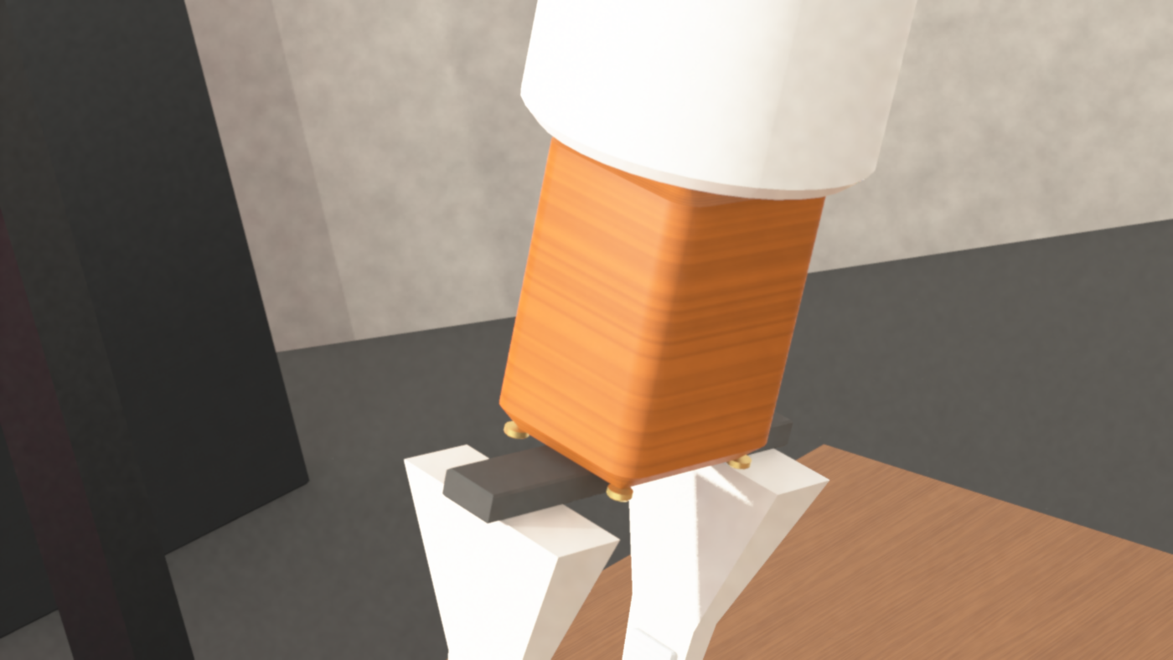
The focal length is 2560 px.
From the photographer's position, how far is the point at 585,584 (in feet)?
1.56

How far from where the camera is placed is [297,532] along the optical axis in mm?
3216

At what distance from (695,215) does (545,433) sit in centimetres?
5.7

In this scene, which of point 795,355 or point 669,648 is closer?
point 669,648

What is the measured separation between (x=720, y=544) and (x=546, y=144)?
3132 mm

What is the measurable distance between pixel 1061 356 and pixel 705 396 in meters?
2.84

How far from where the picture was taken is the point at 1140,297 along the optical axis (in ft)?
11.09

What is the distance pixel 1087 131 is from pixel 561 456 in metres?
3.17

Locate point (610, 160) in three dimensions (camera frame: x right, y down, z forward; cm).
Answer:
(0.4, -3.0, 44.9)

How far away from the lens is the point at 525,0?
11.649ft

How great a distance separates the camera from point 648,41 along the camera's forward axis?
0.44m

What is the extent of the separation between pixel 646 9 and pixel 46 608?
2.80 m

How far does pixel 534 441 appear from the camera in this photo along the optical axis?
3329 mm

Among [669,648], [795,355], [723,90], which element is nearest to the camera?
[723,90]

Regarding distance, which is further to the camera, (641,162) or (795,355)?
(795,355)

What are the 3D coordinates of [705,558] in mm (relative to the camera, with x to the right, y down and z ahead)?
(24, 46, 520)

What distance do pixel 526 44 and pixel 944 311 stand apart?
0.69 metres

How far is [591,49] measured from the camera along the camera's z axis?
44.5 cm

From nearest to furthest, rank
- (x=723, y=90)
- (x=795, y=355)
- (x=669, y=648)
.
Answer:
(x=723, y=90) → (x=669, y=648) → (x=795, y=355)

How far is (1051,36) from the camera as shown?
3515mm

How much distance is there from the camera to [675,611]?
1.732 feet

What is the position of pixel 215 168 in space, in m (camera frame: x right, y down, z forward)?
(-0.458, -0.199, 3.164)
